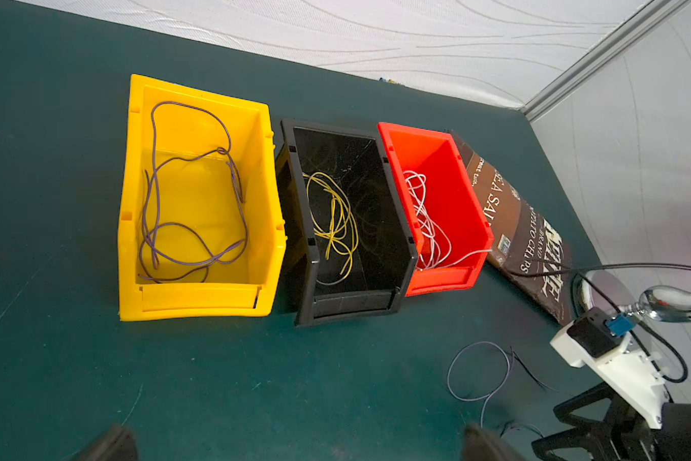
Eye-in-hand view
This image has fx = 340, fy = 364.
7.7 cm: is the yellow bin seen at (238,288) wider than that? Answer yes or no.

yes

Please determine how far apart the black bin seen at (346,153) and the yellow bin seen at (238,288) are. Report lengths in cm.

Straight line: 19.8 cm.

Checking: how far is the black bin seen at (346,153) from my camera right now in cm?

Around 38.6 cm.

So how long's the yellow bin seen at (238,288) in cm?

Somewhere around 18.1 cm.

